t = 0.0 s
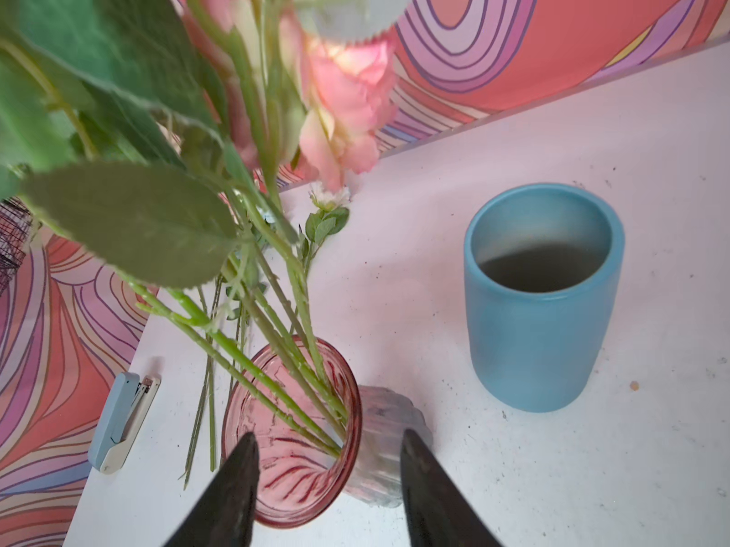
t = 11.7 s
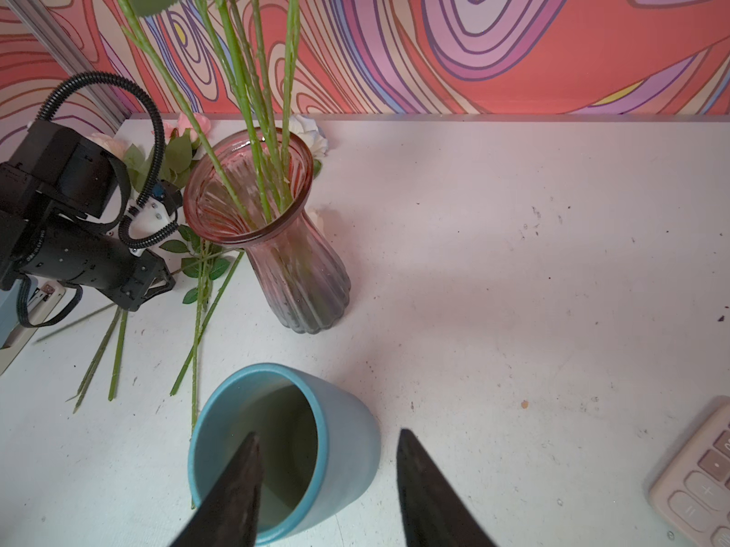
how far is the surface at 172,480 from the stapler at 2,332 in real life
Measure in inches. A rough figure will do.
14
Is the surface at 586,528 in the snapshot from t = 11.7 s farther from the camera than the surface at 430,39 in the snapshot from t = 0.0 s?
no
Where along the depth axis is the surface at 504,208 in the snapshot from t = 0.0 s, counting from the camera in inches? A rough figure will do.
8
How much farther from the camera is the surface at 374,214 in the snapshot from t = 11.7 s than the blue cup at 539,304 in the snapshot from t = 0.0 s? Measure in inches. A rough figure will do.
11
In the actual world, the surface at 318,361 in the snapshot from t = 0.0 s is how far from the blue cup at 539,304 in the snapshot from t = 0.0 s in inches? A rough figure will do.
5
